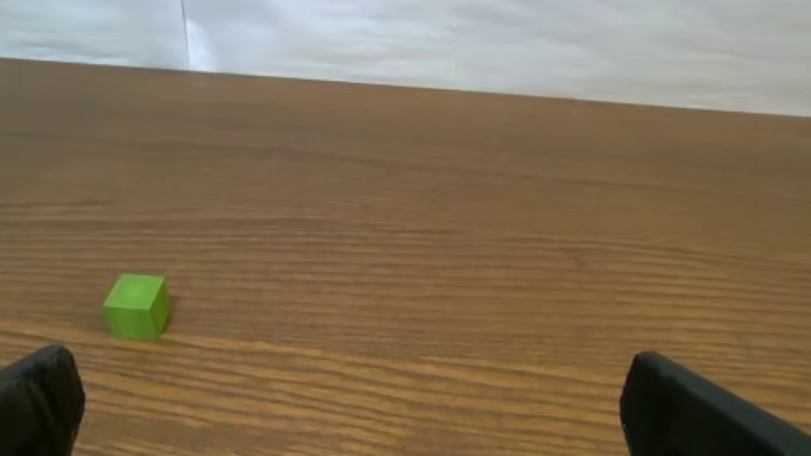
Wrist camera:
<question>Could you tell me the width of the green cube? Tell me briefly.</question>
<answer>The physical width of the green cube comes out to 1.4 inches.</answer>
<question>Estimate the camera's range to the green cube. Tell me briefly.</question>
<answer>The distance between the lens and the green cube is 12.2 inches.</answer>
